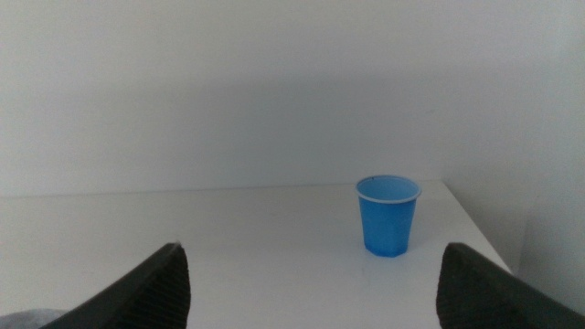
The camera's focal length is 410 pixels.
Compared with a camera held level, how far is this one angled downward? 20°
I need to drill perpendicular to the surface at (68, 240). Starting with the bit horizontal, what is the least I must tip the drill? 90°
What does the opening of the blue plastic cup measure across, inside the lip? 2 inches
